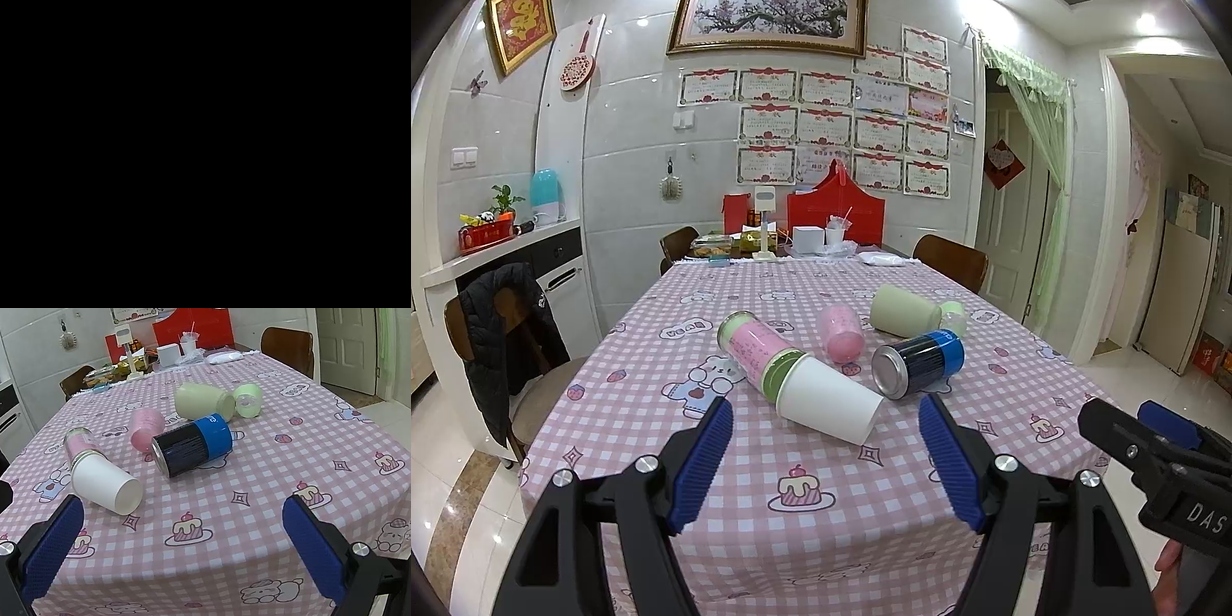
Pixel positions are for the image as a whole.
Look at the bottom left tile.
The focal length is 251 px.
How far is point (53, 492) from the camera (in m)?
0.398
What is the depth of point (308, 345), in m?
0.826
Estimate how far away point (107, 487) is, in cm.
30.2
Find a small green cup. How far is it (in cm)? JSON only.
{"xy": [247, 399], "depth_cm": 47.8}
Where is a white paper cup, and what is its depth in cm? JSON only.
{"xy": [105, 483], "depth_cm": 30.5}
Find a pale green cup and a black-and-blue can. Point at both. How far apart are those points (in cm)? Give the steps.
Pale green cup: pixel (202, 402), depth ~ 47.8 cm
Black-and-blue can: pixel (193, 444), depth ~ 35.5 cm
Difference in the image plane ~ 7.5 cm
Depth difference = 47.8 - 35.5 = 12.3 cm
Distance = sqrt(difference in the image plane**2 + depth difference**2) = sqrt(7.5**2 + 12.3**2) = 14.4 cm
